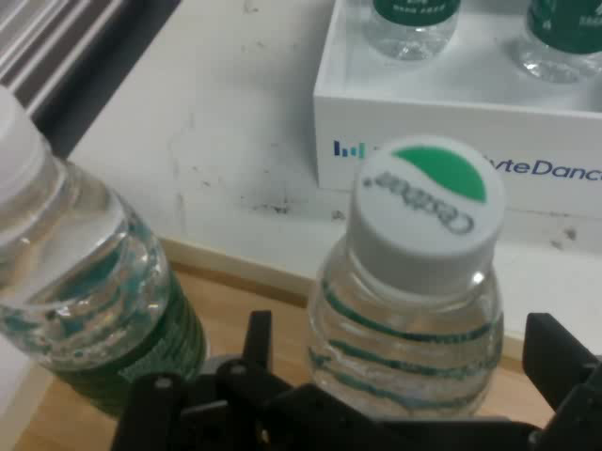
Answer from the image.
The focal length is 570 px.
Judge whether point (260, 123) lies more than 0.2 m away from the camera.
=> yes
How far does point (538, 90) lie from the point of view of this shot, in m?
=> 0.391 m
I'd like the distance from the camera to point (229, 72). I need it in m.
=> 0.425 m
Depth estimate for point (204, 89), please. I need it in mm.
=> 417 mm
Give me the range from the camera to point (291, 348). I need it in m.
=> 0.305 m
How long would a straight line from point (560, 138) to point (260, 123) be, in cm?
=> 19.4 cm
